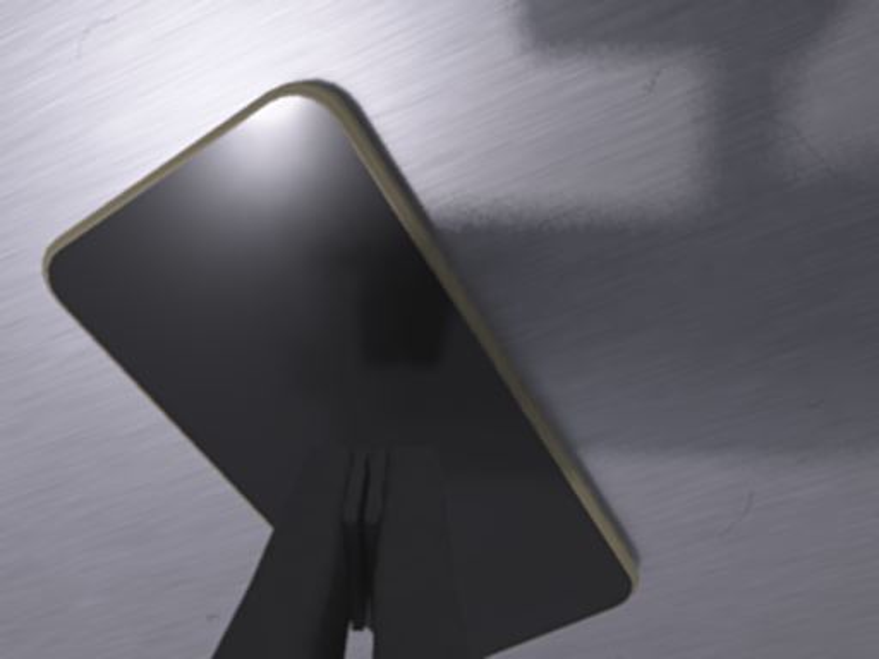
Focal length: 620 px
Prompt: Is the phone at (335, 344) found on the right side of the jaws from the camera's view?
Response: No

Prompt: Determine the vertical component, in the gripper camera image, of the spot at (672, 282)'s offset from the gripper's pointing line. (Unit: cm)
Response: 2.4 cm up in the tool frame.

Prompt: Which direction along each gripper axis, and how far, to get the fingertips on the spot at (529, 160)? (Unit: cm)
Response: 2.8 cm to the right, 4.9 cm up and 3.9 cm forward from the fingertips.

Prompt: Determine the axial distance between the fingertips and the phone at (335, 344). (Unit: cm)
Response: Roughly 3.2 cm.

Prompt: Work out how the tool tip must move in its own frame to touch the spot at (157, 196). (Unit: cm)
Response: 4.1 cm to the left, 4.4 cm up and 3.2 cm forward in the gripper frame.

